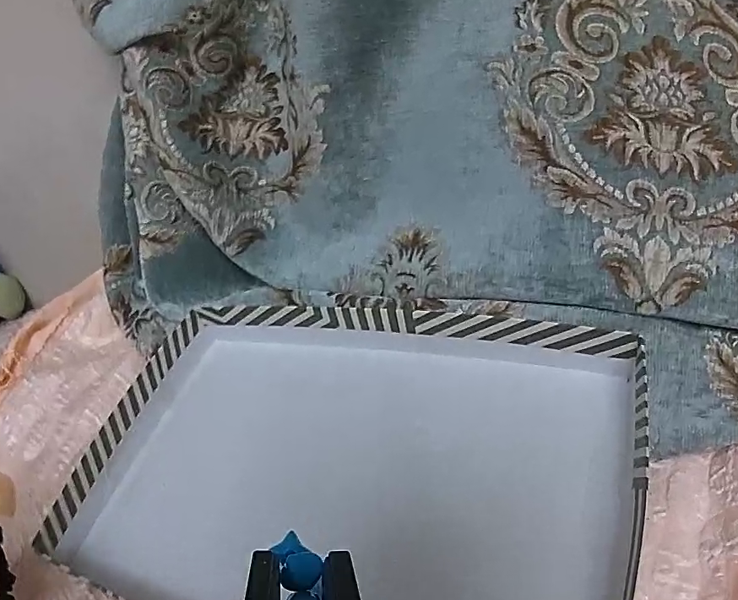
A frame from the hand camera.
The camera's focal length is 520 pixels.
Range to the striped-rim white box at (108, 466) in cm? 30.9
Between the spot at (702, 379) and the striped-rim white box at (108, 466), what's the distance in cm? 39.5
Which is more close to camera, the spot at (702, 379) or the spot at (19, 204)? spot at (702, 379)
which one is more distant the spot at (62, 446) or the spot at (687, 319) spot at (62, 446)
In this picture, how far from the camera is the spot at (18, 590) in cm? 24.6
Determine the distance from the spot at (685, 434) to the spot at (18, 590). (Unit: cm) 43.5
